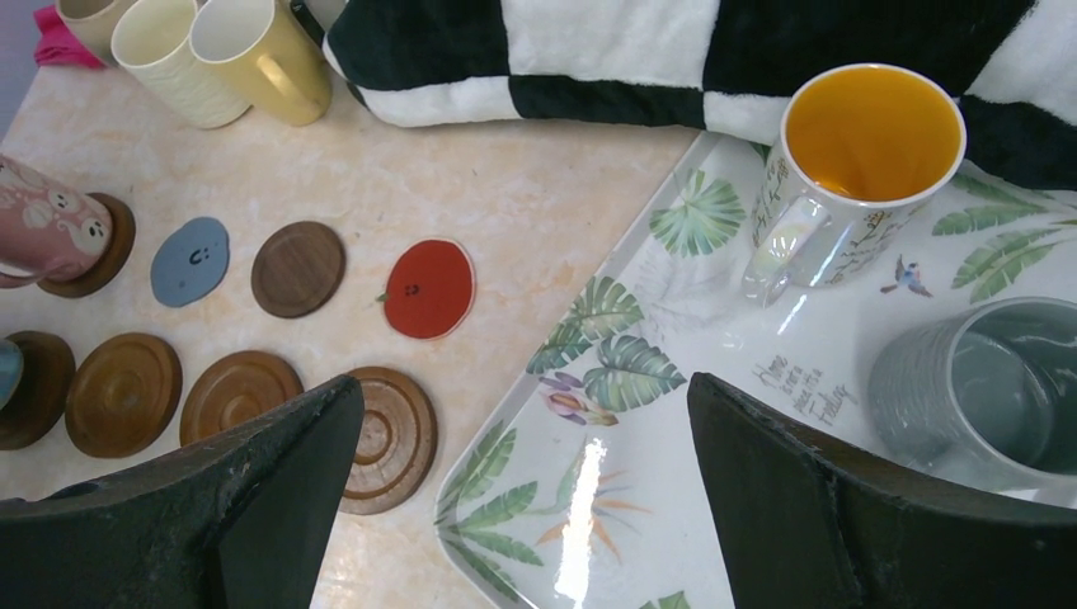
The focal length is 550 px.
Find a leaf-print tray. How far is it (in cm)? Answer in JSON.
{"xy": [573, 523], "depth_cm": 36.9}
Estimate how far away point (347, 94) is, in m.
0.530
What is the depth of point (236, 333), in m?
0.477
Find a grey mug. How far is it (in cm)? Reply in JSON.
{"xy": [974, 374], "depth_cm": 33.3}
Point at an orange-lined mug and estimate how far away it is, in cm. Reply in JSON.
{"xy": [865, 155], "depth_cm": 34.5}
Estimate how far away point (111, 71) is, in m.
0.614
